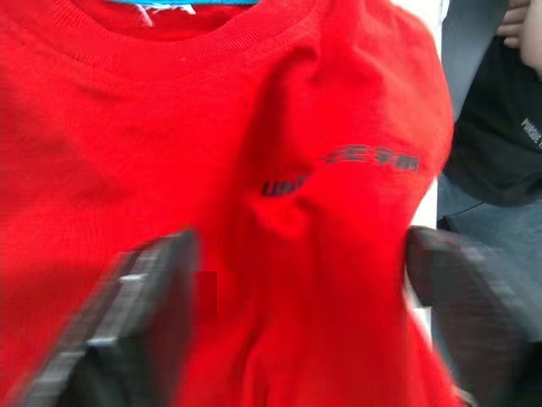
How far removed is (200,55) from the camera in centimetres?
12.6

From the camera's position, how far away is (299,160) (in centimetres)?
12.3

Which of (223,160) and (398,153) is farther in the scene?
(223,160)

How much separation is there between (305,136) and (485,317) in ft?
0.27

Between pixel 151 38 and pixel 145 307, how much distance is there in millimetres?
106

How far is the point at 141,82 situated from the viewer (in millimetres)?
122

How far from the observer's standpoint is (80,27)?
118mm

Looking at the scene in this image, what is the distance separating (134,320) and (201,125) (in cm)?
8.3

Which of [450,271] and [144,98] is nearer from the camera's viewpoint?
[450,271]

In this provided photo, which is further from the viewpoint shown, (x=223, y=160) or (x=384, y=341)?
(x=223, y=160)

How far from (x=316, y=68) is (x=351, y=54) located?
1.5cm

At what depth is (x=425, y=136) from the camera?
11.7cm

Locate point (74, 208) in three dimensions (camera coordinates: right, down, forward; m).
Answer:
(-0.068, 0.002, 0.113)

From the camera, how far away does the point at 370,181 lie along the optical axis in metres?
0.10

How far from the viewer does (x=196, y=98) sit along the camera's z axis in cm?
12.6

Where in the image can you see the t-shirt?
(254,170)

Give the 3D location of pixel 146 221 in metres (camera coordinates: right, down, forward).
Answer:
(-0.045, 0.007, 0.119)

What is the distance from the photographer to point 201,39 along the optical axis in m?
0.13
